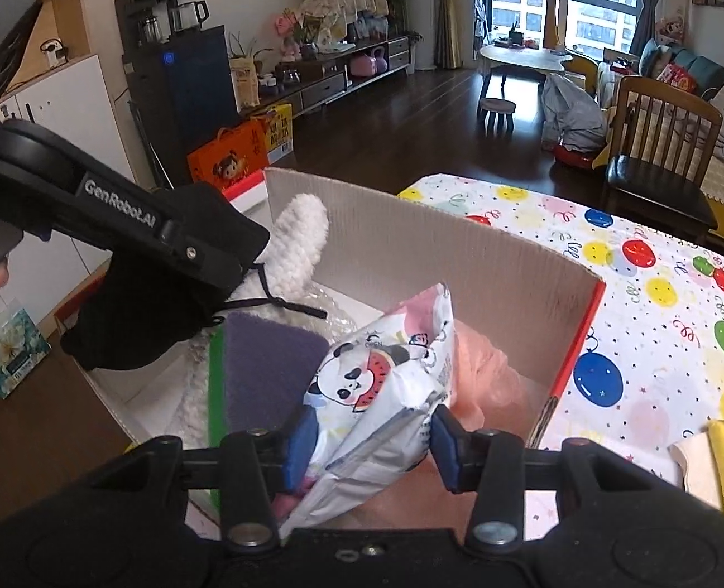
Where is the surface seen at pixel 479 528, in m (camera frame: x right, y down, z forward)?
(0.020, 0.039, 0.060)

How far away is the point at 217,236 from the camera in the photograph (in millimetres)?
213

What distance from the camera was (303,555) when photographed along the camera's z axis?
54 millimetres

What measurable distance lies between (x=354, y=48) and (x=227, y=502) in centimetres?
345.5

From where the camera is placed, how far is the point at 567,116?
6.361 feet

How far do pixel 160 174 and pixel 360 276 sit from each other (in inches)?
79.10

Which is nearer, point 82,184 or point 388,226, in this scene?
point 82,184

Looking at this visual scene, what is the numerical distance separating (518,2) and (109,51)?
4.127 m

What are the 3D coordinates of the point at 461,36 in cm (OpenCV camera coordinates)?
(107.8, -288.5, 390.6)

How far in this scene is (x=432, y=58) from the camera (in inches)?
156.30

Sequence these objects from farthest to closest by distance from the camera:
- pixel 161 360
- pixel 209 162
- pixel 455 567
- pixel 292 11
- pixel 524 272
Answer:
1. pixel 292 11
2. pixel 209 162
3. pixel 161 360
4. pixel 524 272
5. pixel 455 567

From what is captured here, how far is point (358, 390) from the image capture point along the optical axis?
146mm

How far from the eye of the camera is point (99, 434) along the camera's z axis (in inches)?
41.78

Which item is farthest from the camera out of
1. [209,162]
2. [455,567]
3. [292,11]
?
[292,11]

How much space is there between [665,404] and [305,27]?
3203mm

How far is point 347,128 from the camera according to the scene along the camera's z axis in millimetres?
2725

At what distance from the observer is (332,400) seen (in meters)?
0.145

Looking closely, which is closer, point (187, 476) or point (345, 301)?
point (187, 476)

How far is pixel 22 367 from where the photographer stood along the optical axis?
1.222m

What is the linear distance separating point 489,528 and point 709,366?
1.162 feet

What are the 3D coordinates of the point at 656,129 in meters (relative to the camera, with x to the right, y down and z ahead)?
(1.124, -0.659, 1.219)

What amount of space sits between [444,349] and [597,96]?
3.798 m

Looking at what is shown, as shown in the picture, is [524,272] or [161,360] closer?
[524,272]
